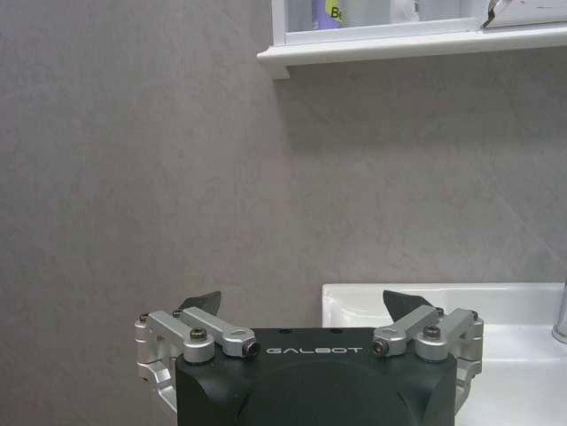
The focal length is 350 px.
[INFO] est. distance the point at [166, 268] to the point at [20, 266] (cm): 32.3
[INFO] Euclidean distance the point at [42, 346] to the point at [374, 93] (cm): 85.8
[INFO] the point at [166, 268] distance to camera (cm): 68.7
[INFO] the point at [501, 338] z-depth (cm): 56.6
